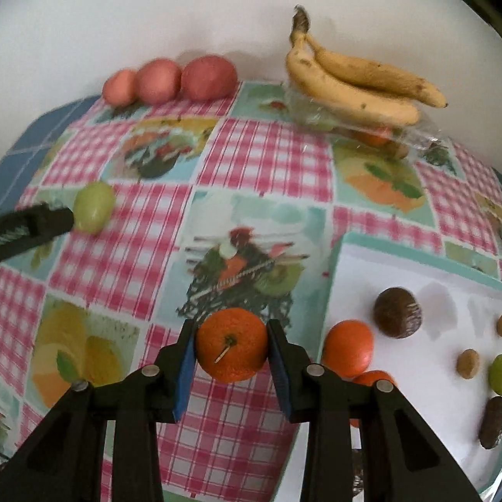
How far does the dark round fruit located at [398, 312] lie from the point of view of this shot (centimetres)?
Its depth is about 12.0 cm.

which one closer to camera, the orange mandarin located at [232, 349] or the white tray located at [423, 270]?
Pretty sure it's the orange mandarin.

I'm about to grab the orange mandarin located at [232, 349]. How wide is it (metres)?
Looks like 0.032 m.

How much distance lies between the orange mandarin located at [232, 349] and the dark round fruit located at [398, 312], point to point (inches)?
Somewhere around 4.3 in.

